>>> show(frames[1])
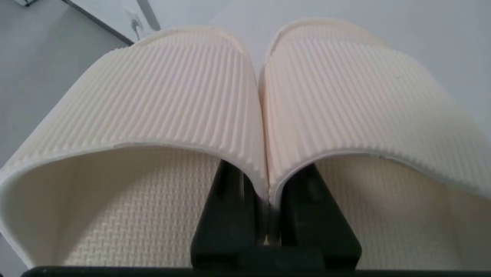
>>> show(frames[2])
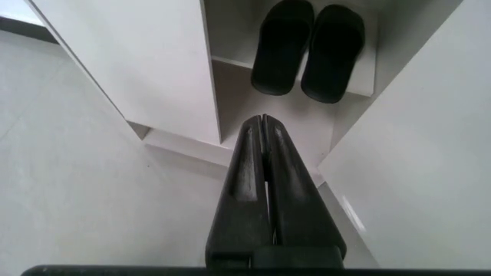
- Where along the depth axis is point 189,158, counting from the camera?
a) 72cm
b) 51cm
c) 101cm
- a
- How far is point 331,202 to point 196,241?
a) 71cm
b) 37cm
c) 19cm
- b
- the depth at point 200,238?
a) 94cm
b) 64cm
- b
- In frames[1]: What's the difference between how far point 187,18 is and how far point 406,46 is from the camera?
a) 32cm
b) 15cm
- a
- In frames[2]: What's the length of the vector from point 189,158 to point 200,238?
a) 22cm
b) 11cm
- a
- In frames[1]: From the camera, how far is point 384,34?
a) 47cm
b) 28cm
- b
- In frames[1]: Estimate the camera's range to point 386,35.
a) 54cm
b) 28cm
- b
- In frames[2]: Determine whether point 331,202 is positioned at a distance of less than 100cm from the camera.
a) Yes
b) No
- a
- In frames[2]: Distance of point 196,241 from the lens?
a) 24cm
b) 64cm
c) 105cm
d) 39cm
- b
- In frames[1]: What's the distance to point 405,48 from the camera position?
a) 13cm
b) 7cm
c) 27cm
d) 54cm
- c
